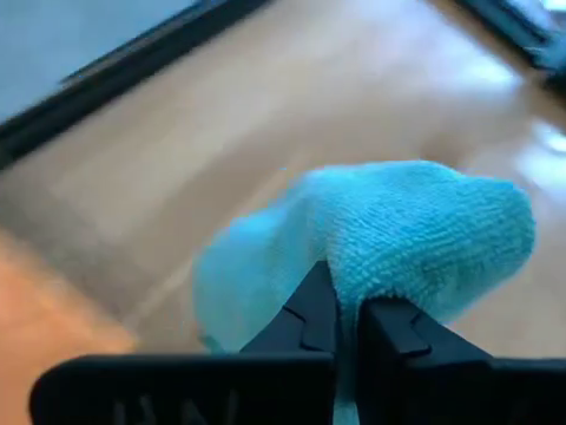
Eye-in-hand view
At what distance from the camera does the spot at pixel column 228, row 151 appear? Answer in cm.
35.5 centimetres

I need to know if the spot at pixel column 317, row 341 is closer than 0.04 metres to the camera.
nope

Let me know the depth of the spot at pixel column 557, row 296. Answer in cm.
37.8 centimetres

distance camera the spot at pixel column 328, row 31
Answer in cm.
44.8 centimetres

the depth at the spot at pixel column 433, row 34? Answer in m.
0.495 metres

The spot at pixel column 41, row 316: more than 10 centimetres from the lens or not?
yep

